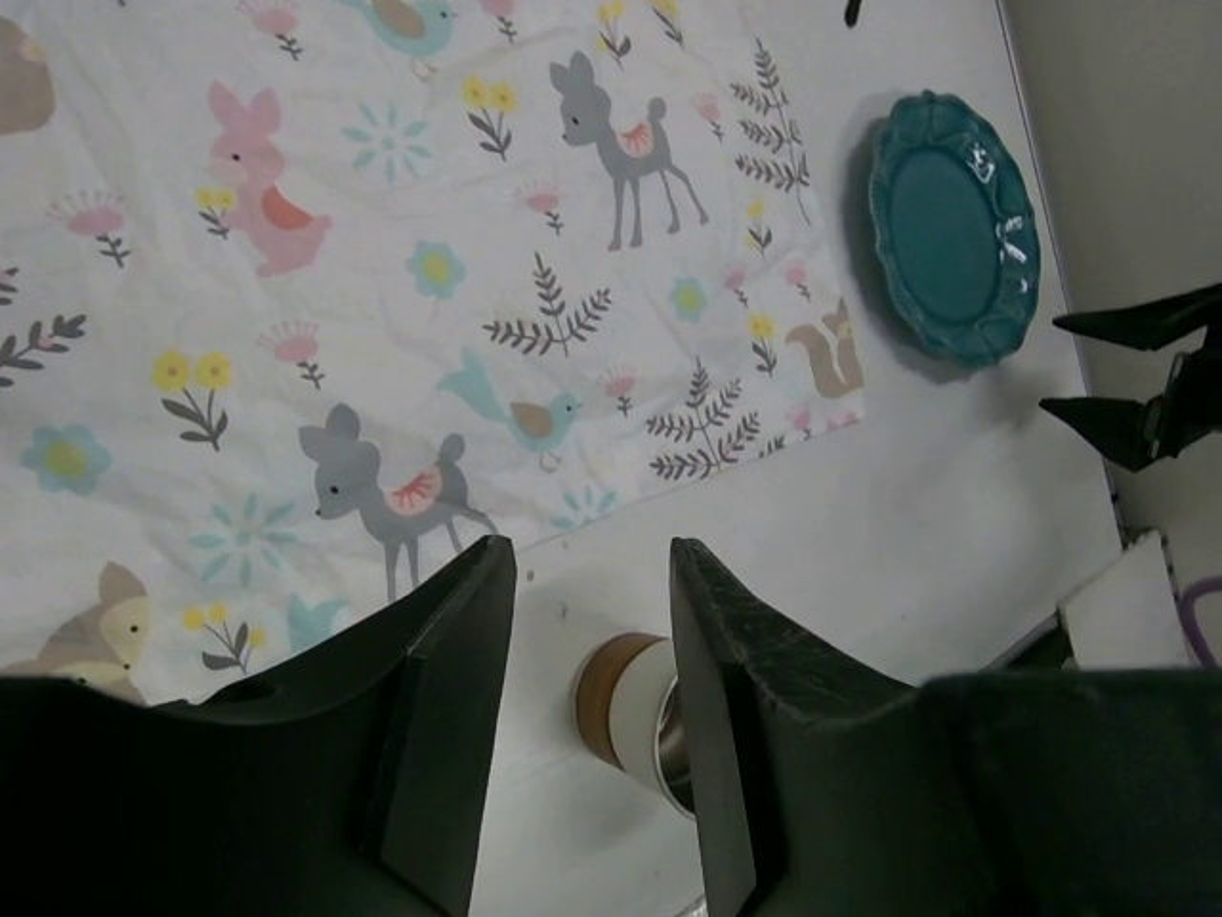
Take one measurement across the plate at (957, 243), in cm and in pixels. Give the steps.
Physical size ≈ 20.0 cm
Opposite edges: (932, 93), (977, 366)
Size in the image = √((977 - 932)² + (366 - 93)²) = 277 px
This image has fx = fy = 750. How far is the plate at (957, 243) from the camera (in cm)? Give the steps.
Distance from the camera = focal length × physical size / size in the image = 750 × 20.0 / 277 = 54.2 cm
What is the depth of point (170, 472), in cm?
28.8
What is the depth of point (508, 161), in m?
0.369
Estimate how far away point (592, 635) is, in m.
0.388
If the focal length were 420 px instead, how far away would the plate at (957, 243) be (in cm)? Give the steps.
Distance from the camera = focal length × physical size / size in the image = 420 × 20.0 / 277 = 30.3 cm
